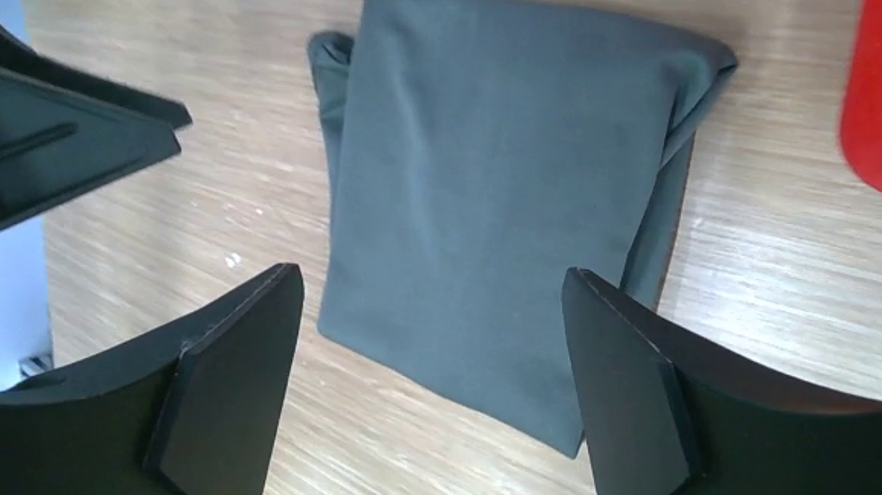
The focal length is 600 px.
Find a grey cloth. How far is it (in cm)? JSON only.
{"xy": [509, 136], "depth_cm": 28.1}
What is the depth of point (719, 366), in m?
0.082
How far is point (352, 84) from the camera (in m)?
0.342
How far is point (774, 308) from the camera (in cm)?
26.1
